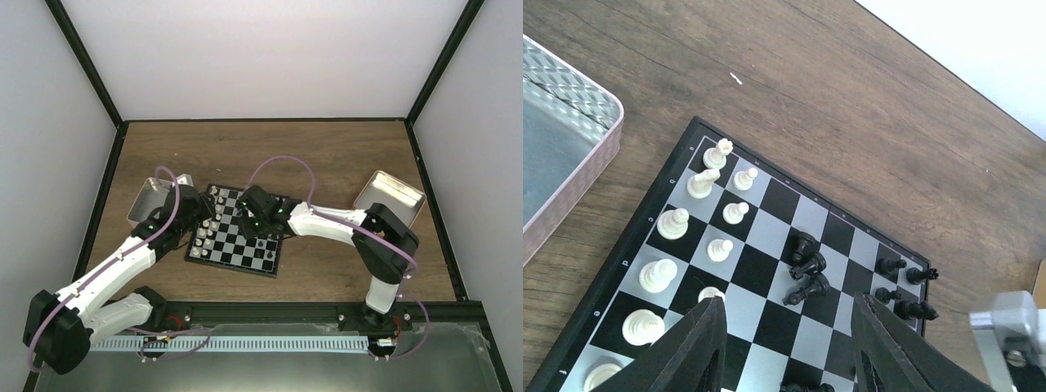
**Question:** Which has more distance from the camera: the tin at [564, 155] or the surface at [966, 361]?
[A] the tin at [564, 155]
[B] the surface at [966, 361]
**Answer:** B

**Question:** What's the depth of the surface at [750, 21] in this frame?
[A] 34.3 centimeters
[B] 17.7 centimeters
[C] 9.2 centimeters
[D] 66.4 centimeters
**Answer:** A

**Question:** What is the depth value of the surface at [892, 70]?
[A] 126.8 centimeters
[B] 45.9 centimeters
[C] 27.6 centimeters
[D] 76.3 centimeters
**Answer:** B

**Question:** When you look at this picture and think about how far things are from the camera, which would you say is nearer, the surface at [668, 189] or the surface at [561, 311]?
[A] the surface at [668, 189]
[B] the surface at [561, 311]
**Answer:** B

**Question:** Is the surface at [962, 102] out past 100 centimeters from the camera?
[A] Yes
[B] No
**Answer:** B

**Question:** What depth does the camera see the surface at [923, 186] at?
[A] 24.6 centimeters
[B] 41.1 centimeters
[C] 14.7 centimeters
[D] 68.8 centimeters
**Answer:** B

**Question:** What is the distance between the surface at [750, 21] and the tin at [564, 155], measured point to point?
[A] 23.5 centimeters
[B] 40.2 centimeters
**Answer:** A

